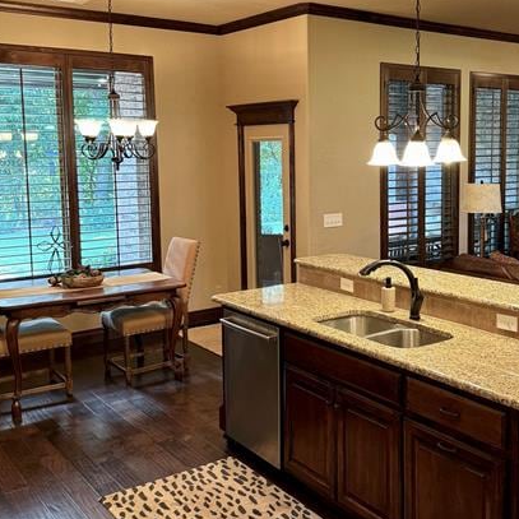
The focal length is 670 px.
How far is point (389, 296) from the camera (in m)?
3.709
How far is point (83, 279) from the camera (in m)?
5.293
